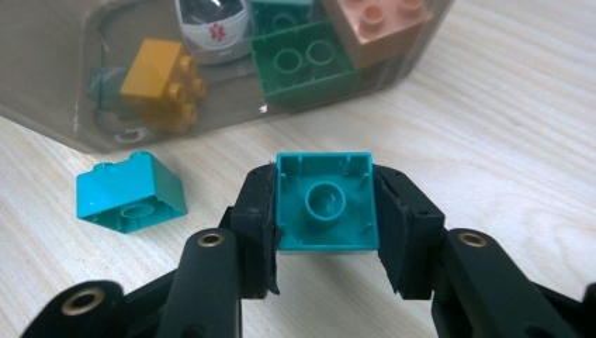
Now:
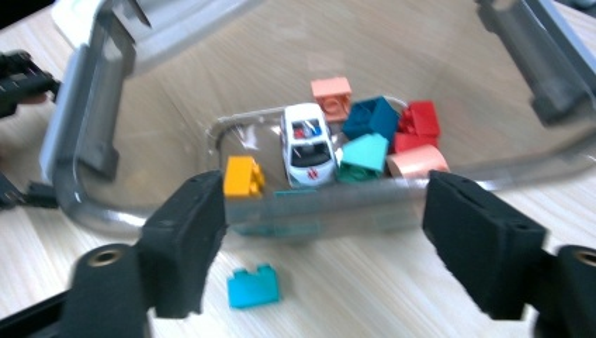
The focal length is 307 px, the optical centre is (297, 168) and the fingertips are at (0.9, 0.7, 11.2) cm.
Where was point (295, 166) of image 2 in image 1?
[193, 24]
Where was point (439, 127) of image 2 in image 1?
out of view
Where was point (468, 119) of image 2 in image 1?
out of view
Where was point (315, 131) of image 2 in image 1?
out of view
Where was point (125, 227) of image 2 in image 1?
out of view
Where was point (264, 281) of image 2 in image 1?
[134, 172]
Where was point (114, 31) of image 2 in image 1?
out of view
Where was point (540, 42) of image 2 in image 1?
out of view
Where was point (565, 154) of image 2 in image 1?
out of view
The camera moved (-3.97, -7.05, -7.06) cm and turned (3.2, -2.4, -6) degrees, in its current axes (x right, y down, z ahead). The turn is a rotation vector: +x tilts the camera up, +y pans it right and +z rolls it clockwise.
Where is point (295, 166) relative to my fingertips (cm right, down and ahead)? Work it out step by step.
Match in image 1: (193, 24)
Lens distortion: small
Without the rotation = (193, 24) rotated by (-3.2, 2.4, 6) degrees = (224, 37)
Shift in y = 37 − 166 = -129 px
Pixels from centre = 37 − 168 = -131 px
Depth = (focal length × move down − pixels from centre × move ahead) / shift = (307 × (-7.05) − (-131) × (-7.06)) / (-129) = (-2164.35 − 924.86) / (-129) = -3089.21 / (-129) = 23.9 cm
Right of the camera = (x − centre x) × depth / focal length = (295 − 297) × 23.9 / 307 = -0.2 cm
Down from the camera = (y − centre y) × depth / focal length = (166 − 168) × 23.9 / 307 = -0.2 cm
From the fingertips = (right, down, depth) − fingertips = (-0.2, -0.2, 23.9) − (0.9, 0.7, 11.2) = (-1.1, -0.9, 12.7) cm
If I closed now, would that point be between the fingertips? no
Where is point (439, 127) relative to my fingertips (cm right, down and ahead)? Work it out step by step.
Match in image 1: out of view, so can't triangulate
Estimated depth ≈ 24.9 cm
Right of the camera = (x − centre x) × depth / focal length = (439 − 297) × 24.9 / 307 = 11.5 cm
Down from the camera = (y − centre y) × depth / focal length = (127 − 168) × 24.9 / 307 = -3.3 cm
From the fingertips = (right, down, depth) − fingertips = (11.5, -3.3, 24.9) − (0.9, 0.7, 11.2) = (10.6, -4.0, 13.7) cm
If I closed now, would that point be between the fingertips? no
